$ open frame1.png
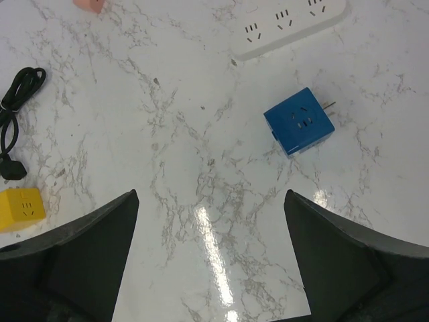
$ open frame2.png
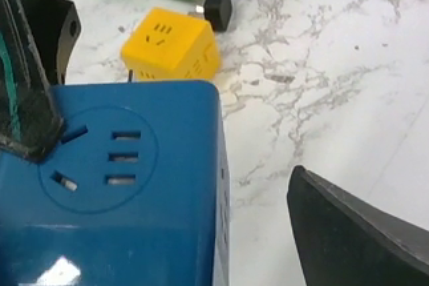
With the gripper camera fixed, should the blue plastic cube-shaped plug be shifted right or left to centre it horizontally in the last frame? Right.
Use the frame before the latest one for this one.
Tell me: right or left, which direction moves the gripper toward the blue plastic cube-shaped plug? Right.
